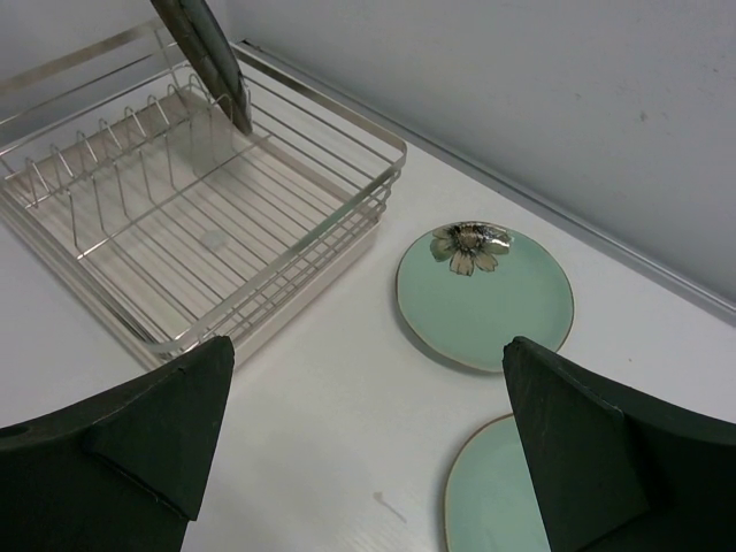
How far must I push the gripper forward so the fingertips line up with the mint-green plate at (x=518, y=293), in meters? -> About 0.25 meters.
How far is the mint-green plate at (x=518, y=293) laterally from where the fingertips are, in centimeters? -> Right by 17 centimeters.
